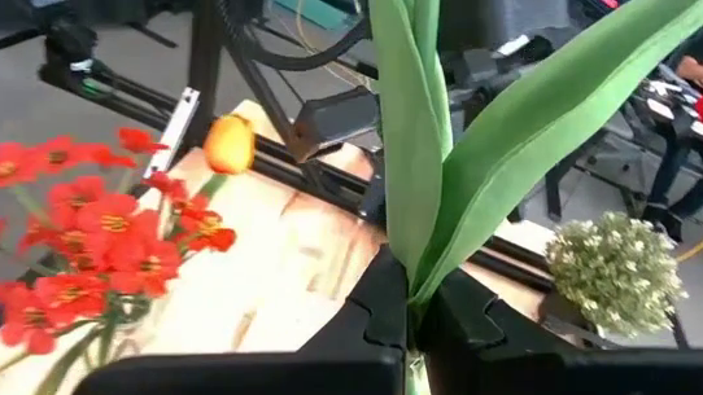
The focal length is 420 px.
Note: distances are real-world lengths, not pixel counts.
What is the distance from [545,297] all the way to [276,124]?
52.7 centimetres

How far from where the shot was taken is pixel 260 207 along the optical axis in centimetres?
67.7

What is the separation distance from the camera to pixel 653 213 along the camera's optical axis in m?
2.51

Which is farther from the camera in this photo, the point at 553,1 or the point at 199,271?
the point at 199,271

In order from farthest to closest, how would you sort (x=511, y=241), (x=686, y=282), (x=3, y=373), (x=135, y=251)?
(x=686, y=282) → (x=511, y=241) → (x=3, y=373) → (x=135, y=251)

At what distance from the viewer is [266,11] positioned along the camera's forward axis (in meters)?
3.16

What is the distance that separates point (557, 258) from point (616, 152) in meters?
3.03

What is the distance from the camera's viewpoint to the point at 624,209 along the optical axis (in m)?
2.72

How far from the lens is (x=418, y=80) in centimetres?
9.0

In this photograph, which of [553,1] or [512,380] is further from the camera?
[553,1]

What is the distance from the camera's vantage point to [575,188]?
8.866 feet

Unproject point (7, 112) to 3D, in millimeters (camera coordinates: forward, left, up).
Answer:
(1804, 1421, 356)

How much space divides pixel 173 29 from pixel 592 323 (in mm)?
2834

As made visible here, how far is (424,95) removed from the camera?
0.292ft

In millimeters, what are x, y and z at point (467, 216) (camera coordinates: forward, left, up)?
(86, -24, -4)

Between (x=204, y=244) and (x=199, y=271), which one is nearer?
(x=204, y=244)

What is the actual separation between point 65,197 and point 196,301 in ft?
1.01

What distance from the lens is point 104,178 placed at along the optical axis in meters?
0.28

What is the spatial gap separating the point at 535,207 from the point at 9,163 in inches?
96.16

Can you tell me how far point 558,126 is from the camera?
8.3 centimetres

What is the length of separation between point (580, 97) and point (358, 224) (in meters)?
0.64

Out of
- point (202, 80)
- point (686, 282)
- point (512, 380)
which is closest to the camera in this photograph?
point (512, 380)

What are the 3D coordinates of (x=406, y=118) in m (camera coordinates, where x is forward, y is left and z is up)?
(0.094, -0.013, 0.018)
